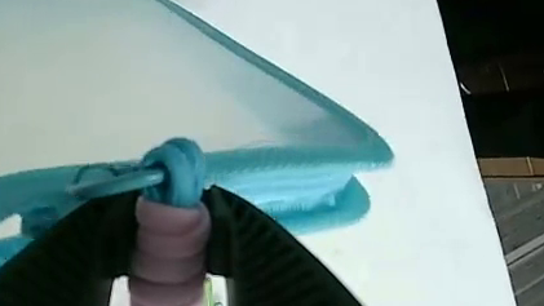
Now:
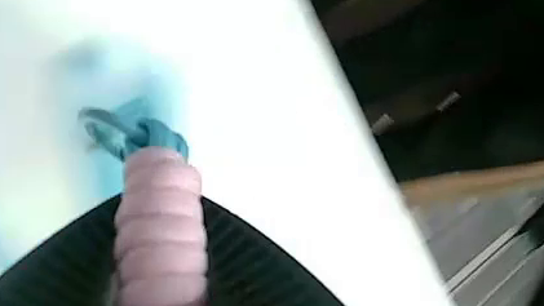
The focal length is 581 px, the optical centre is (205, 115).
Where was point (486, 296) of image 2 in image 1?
[536, 280]
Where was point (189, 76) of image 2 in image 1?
[283, 28]
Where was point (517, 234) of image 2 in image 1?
out of view
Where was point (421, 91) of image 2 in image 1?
[519, 60]
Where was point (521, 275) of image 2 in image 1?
out of view
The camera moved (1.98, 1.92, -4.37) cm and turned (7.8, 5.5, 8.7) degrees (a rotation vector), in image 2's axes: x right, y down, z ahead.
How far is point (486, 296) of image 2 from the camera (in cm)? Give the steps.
Match in image 1: (536, 280)
Lens distortion: small
With the camera's turn undone = (536, 280) rotated by (-7.8, -5.5, -8.7) degrees = (504, 310)
Shift in x = 504 - 486 = 18 px
Pixels from centre = 504 - 205 = 299 px
Depth = (focal length · move right - pixels from centre · move ahead) / shift = (581 · 1.98 - 299 · (-4.37)) / 18 = (1150.38 - (-1306.63)) / 18 = 2457.01 / 18 = 136.5 cm
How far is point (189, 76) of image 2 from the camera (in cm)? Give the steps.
Match in image 1: (283, 28)
Lens distortion: small
With the camera's turn undone = (283, 28) rotated by (-7.8, -5.5, -8.7) degrees = (218, 101)
Shift in x = 218 - 189 = 29 px
Pixels from centre = 218 - 205 = 13 px
Depth = (focal length · move right - pixels from centre · move ahead) / shift = (581 · 1.98 - 13 · (-4.37)) / 29 = (1150.38 - (-56.81)) / 29 = 1207.19 / 29 = 41.6 cm
